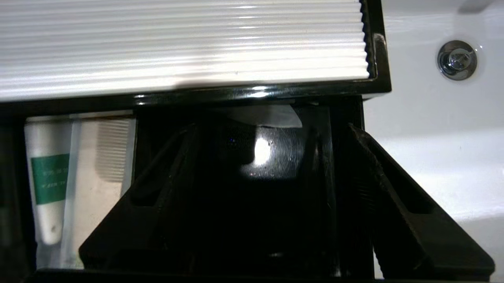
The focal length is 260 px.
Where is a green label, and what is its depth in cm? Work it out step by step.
Pixel: (49, 166)
Edge pixels: (49, 156), (55, 201)
Span in pixels = sqrt((55 - 49)**2 + (201 - 156)**2) = 45 px
Real span ~ 2.7 cm
Distance = focal length * real span / span in pixels = 260 * 2.7 / 45 = 15.6 cm
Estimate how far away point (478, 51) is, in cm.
34.9
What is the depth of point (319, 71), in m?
0.121
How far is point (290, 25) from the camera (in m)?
0.122
